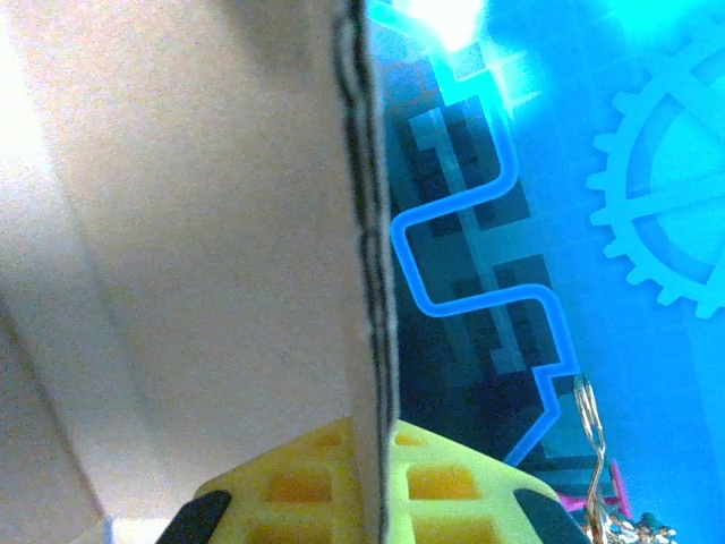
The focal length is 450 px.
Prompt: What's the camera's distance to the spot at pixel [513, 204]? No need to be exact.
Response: 45 cm

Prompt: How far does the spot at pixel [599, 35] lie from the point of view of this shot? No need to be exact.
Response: 37 cm

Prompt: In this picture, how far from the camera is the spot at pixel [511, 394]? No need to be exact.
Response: 53 cm

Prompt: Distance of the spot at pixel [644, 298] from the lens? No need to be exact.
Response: 44 cm

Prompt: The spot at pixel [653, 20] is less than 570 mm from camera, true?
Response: yep

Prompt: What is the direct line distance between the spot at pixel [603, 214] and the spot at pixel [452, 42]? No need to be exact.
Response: 22 cm

